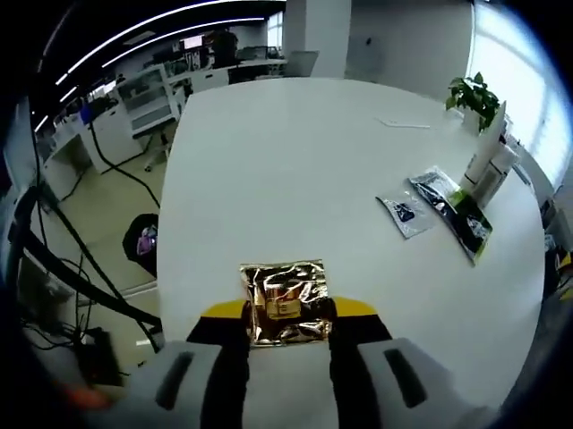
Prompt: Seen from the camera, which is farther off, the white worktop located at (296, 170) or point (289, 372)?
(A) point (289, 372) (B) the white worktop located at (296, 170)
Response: B

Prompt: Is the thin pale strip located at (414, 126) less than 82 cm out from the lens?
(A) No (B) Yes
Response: B

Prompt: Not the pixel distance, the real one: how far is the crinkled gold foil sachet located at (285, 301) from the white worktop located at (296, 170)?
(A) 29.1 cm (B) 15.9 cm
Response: B

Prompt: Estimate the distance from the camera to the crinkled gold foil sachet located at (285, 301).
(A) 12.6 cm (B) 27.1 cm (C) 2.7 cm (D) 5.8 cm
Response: A

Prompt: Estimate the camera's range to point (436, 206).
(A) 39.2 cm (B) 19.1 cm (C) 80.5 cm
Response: B

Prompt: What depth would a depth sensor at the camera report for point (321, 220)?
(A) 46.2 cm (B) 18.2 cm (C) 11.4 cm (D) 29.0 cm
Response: B

